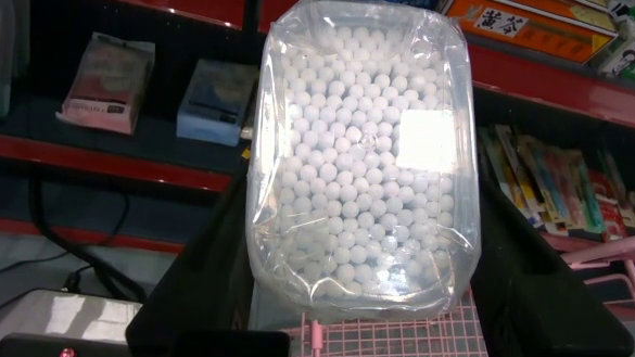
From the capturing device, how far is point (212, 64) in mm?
757

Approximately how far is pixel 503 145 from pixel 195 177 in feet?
2.310

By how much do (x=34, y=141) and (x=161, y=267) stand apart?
0.500 metres

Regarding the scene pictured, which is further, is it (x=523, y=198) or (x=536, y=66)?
(x=523, y=198)

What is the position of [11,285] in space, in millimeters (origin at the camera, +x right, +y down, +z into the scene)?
(-823, 289, 967)

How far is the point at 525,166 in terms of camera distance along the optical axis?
2.700ft

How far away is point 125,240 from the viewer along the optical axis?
3.191 ft

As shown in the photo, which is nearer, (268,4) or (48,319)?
(268,4)

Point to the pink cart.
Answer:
(394, 341)

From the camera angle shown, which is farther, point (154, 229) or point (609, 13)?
point (154, 229)

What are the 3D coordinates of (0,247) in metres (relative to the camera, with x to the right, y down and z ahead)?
(-0.870, 0.190, 0.988)

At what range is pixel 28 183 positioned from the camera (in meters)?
0.952

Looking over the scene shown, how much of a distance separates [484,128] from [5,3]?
983 mm

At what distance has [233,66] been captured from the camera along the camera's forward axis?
2.527 feet

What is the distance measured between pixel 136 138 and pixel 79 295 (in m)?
0.392

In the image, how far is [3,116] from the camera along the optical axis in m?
0.646

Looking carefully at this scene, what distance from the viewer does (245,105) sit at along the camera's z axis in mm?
726

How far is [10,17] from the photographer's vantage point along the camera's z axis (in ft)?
2.030
